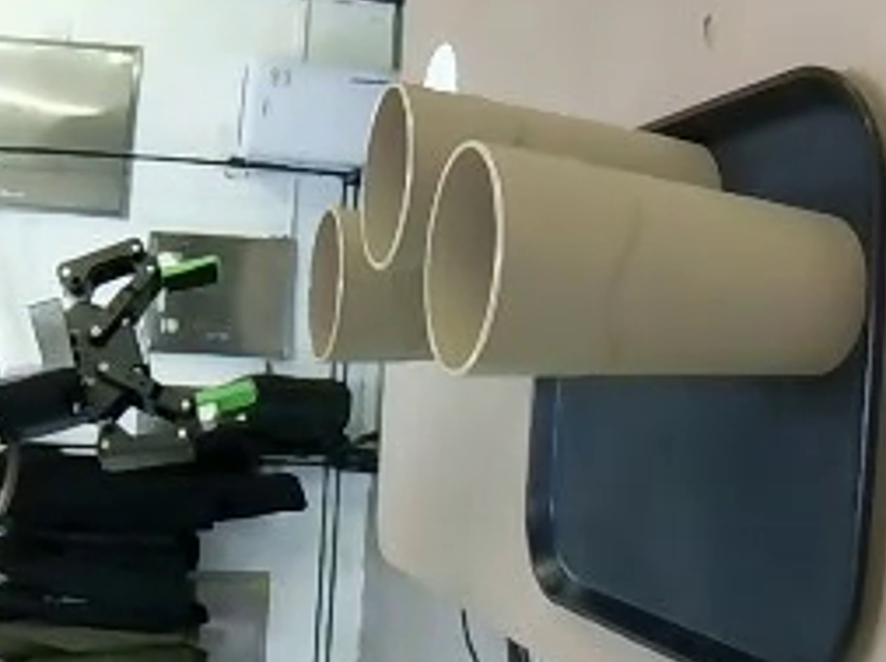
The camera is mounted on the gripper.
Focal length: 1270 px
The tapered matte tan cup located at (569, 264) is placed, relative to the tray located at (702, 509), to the left in this shot.
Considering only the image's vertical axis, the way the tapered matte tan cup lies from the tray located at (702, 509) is up.
